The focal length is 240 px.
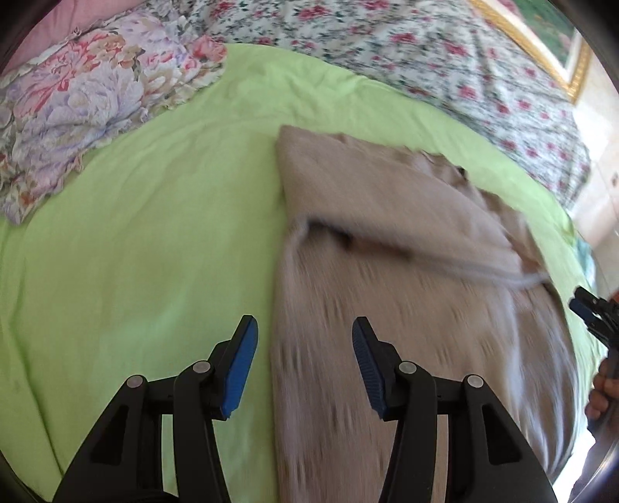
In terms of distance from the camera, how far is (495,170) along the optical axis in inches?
16.16

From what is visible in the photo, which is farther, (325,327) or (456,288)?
(456,288)

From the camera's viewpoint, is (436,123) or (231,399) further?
(436,123)

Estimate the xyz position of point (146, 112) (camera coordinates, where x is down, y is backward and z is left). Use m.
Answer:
(-0.231, -0.260, 0.247)

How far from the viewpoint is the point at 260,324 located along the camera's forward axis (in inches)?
6.25

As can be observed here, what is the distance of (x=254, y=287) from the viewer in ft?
0.56

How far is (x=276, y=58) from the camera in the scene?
317mm

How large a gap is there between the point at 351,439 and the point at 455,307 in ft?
0.53

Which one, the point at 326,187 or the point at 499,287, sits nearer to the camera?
the point at 326,187

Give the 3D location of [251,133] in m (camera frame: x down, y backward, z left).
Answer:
(-0.167, -0.279, 0.069)

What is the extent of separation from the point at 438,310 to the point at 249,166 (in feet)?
0.79

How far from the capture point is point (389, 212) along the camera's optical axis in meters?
0.21

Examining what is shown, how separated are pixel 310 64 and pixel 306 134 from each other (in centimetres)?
21.8

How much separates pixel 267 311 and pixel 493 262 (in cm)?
25.4

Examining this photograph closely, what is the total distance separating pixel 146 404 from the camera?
5.7cm

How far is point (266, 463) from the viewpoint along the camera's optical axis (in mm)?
108

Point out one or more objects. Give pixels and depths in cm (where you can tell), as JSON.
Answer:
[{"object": "pastel flowered pillow", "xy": [85, 101]}, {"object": "beige knit sweater", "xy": [387, 217], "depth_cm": 20.5}, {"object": "floral quilt", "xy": [425, 58]}, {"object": "green sheet", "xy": [135, 231], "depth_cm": 17.0}]

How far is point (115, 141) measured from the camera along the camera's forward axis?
0.23 meters
